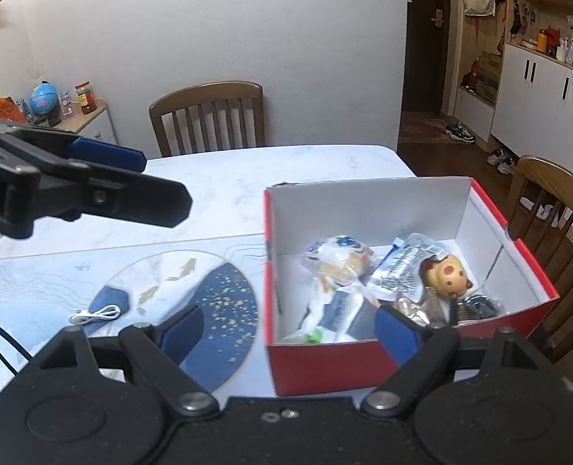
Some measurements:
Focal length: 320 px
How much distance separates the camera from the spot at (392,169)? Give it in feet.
2.0 feet.
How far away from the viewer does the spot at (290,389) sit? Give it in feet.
0.9 feet.
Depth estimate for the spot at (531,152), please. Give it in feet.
5.5 feet.
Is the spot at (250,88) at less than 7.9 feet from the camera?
Yep.
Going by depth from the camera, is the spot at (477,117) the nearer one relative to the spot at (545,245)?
Nope.
